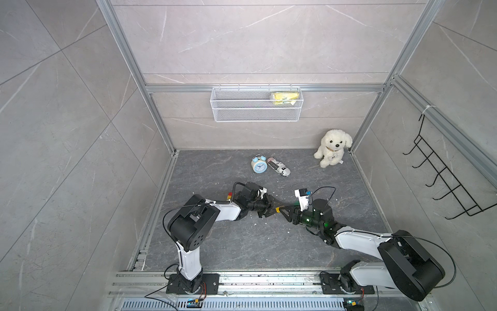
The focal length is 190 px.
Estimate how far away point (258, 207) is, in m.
0.807
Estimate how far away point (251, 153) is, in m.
1.217
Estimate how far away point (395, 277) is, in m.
0.451
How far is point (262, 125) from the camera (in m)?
1.132
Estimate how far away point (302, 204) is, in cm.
78.4
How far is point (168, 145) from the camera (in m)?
1.209
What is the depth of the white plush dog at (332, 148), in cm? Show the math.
Actual size ≈ 23.8 cm
Edges: (323, 167), (342, 130)
Apparent size = √((342 - 323)² + (167 - 130)²) = 42 px
Depth = focal length · actual size / apparent size = 190 · 23.8 / 42 = 107.7 cm
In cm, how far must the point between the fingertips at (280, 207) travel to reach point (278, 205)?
4.7
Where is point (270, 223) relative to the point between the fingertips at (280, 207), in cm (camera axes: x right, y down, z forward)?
-4.3, 8.3, 3.4
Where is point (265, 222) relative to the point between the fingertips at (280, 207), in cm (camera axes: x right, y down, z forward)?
-7.0, 7.9, 3.6
